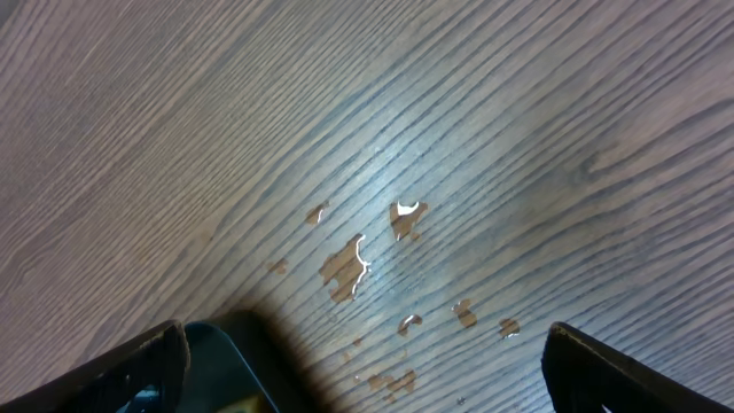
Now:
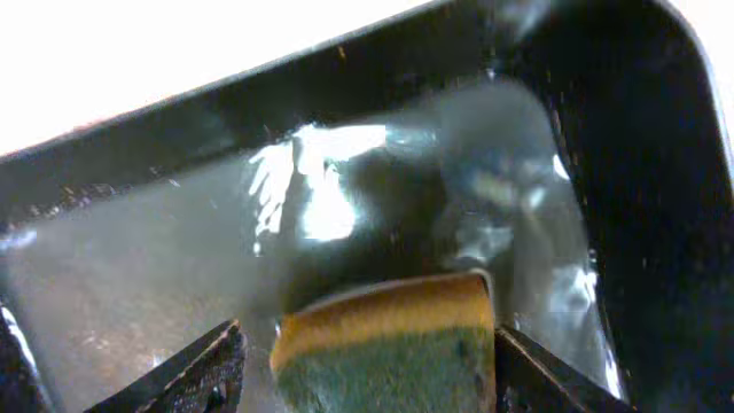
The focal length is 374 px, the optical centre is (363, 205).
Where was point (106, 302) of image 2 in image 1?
out of view
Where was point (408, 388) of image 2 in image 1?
out of view
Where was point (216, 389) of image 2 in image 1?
on the gripper
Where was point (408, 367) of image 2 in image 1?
out of view
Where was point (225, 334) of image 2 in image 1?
on the gripper
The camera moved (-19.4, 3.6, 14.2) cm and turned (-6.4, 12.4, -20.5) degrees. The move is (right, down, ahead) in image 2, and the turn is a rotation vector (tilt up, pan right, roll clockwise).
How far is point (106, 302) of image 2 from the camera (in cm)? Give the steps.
Match in image 1: out of view, so can't triangulate
Depth by eye ≈ 11.1 cm
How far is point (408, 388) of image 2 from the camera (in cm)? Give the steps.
Match in image 1: out of view, so can't triangulate
Depth by eye ≈ 8.4 cm
